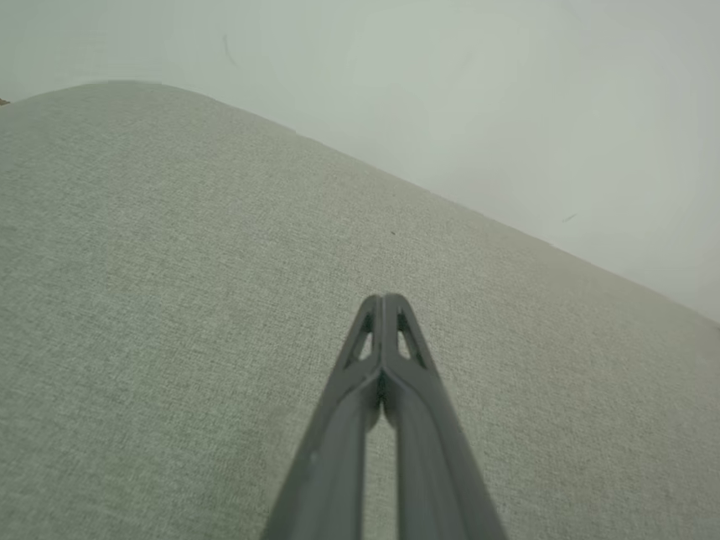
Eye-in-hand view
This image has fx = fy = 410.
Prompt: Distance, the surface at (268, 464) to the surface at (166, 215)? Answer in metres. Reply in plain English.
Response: Going straight from the surface at (268, 464) to the surface at (166, 215) covers 0.155 metres.

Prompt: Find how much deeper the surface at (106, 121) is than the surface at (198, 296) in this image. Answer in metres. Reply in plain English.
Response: Compared with the surface at (198, 296), the surface at (106, 121) is farther from the lens by 0.109 metres.

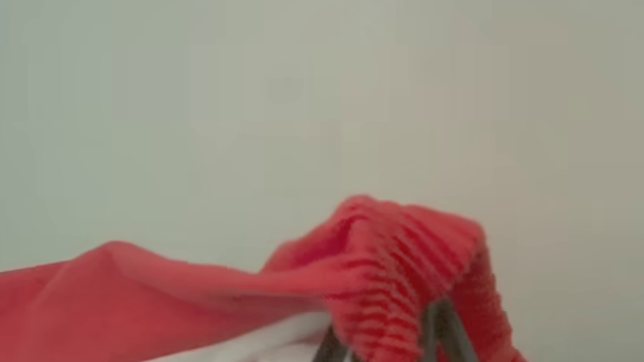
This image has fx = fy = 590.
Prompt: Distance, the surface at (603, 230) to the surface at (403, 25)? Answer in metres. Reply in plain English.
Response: Going straight from the surface at (603, 230) to the surface at (403, 25) covers 0.148 metres.

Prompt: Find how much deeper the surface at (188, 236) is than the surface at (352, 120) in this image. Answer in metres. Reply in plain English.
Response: Compared with the surface at (352, 120), the surface at (188, 236) is farther from the lens by 0.143 metres.

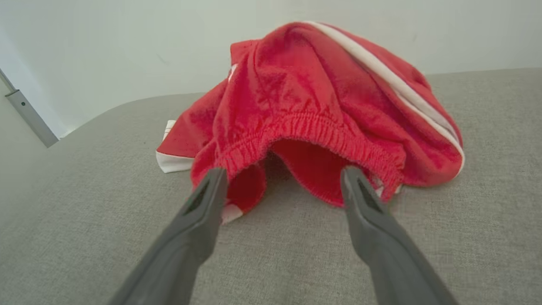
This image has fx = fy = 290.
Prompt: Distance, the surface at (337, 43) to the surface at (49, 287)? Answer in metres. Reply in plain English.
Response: Going straight from the surface at (337, 43) to the surface at (49, 287) covers 0.270 metres.

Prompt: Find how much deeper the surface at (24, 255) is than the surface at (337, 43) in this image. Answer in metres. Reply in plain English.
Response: Compared with the surface at (337, 43), the surface at (24, 255) is farther from the lens by 0.106 metres.

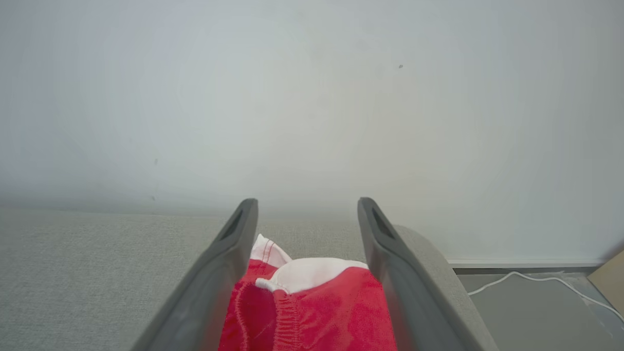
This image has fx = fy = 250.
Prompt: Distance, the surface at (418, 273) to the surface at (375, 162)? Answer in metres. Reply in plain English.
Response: Going straight from the surface at (418, 273) to the surface at (375, 162) covers 0.412 metres.

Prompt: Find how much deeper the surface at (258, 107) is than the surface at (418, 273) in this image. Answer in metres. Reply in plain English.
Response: Compared with the surface at (418, 273), the surface at (258, 107) is farther from the lens by 0.304 metres.

